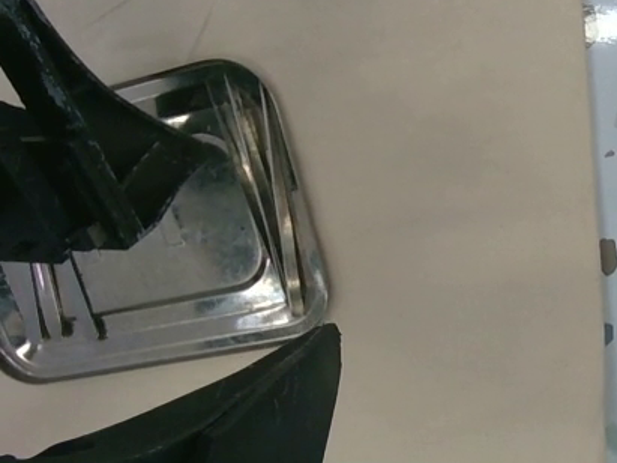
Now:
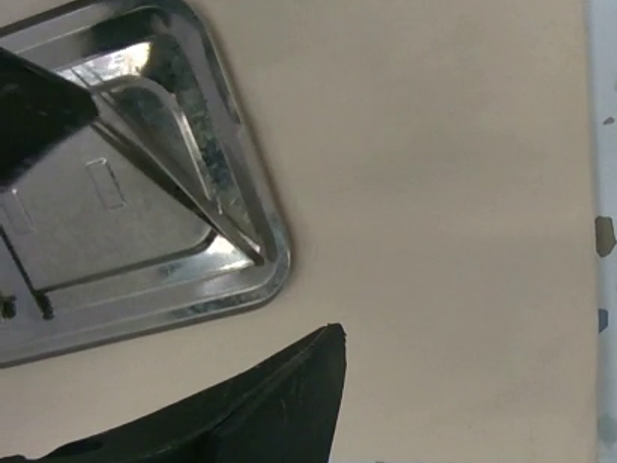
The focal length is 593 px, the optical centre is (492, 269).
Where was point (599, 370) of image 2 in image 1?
[606, 381]
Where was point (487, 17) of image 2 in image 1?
[501, 65]
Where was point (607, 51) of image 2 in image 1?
[606, 93]
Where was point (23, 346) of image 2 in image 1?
[81, 361]
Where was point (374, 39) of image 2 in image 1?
[403, 86]
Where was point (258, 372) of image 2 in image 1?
on the gripper
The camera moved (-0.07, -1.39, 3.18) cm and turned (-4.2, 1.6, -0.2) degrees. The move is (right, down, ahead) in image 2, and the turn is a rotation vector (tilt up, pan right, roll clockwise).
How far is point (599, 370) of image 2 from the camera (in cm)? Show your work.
In image 1: (606, 381)
Lens distortion: small
With the camera's turn undone = (606, 381) rotated by (4.2, -1.6, 0.2) degrees = (587, 336)
Shift in y = 336 − 370 = -34 px
Pixels from centre = 336 − 269 = 67 px
Depth = (focal length × move down − pixels from centre × move ahead) / shift = (593 × (-1.39) − 67 × 3.18) / (-34) = (-824.27 − 213.06) / (-34) = -1037.33 / (-34) = 30.5 cm
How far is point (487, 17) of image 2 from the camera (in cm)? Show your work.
In image 1: (501, 65)
Lens distortion: small
With the camera's turn undone = (501, 65) rotated by (4.2, -1.6, 0.2) degrees = (485, 15)
Shift in x = 485 − 487 = -2 px, too small to triangulate
Depth by eye ≈ 26.4 cm
